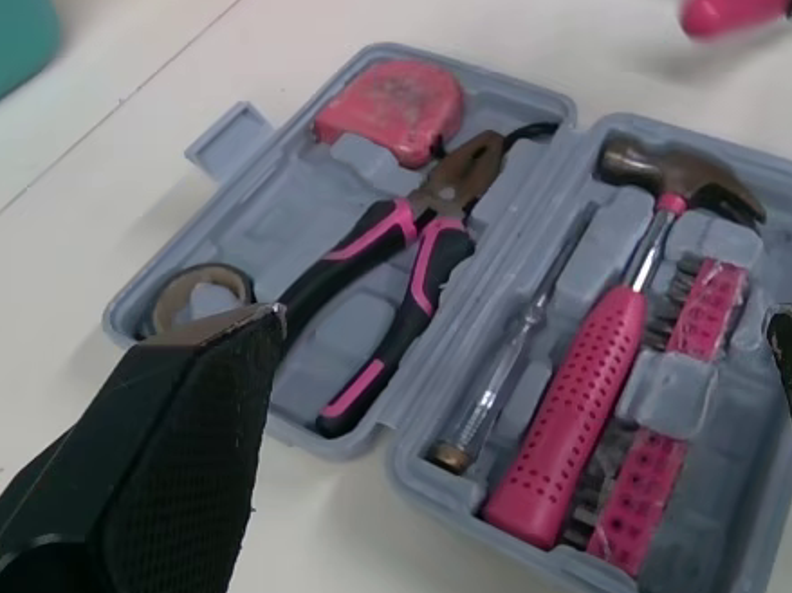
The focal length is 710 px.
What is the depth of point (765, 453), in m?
0.232
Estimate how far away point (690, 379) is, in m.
0.242
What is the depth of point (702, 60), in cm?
37.1
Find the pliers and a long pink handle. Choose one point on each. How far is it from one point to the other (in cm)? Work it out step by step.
Pliers: pixel (430, 215), depth ≈ 29.6 cm
Long pink handle: pixel (529, 500), depth ≈ 21.9 cm
Difference across the image ≈ 10.0 cm
Depth difference = 29.6 - 21.9 = 7.7 cm
Total distance = √(difference across the image² + depth difference²) = √(10.0² + 7.7²) = 12.6 cm
